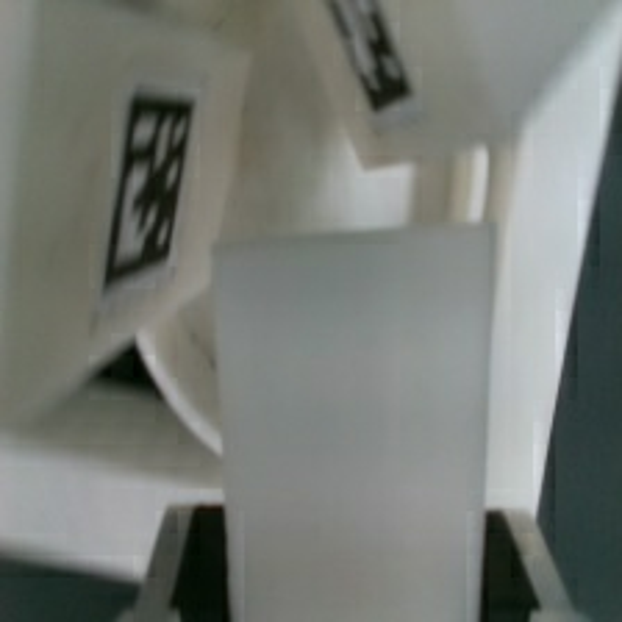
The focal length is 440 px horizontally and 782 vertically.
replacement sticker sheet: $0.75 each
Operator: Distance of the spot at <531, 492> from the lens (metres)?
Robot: 0.125 metres.
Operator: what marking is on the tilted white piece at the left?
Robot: It has a black-and-white blocky tag, like a fiducial marker.
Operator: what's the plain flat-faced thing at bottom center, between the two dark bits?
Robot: It looks like a smooth light grey block or panel, though I can't tell exactly what part it is.
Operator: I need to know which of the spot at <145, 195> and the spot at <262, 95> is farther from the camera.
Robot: The spot at <262, 95>.
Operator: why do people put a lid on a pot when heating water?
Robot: The lid traps heat and steam, so the water boils faster.
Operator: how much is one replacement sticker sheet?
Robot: $0.75
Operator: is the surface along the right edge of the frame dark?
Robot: Yes, dark grey.
